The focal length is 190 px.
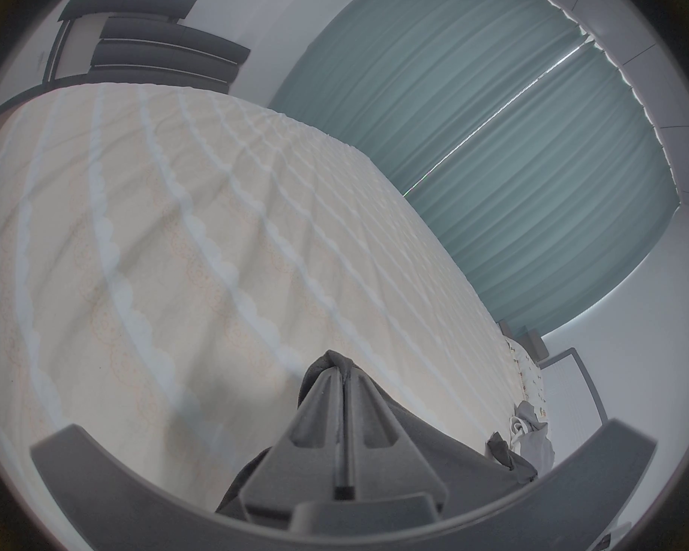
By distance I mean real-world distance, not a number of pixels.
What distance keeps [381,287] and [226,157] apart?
304 mm

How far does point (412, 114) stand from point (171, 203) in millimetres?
1565

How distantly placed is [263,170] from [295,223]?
0.110 m

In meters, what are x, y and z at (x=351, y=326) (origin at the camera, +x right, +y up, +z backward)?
(0.007, -0.057, -0.213)

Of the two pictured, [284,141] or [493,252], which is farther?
[493,252]

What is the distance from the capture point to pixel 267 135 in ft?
1.133

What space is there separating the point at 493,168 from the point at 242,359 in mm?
1610

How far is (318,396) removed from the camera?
0.069 metres

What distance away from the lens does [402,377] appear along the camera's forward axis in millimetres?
221

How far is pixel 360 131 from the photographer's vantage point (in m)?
1.282

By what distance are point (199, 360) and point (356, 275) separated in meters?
0.211

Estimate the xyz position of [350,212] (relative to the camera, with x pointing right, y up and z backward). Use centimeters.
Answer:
(1.1, 12.7, -38.2)

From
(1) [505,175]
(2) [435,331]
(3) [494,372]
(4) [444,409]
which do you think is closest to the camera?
(4) [444,409]

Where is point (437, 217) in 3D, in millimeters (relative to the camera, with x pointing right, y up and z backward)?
(682, 421, -1314)

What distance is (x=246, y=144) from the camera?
27.5cm

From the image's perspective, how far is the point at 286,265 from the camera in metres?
0.196

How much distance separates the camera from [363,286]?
0.884 ft

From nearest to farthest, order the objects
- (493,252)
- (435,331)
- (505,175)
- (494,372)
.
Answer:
(435,331), (494,372), (505,175), (493,252)

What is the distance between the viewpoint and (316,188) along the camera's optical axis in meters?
0.345

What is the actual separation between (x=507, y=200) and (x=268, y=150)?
1505 millimetres

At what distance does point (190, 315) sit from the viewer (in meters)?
0.111

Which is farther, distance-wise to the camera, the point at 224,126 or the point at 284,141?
the point at 284,141

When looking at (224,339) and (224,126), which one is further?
(224,126)
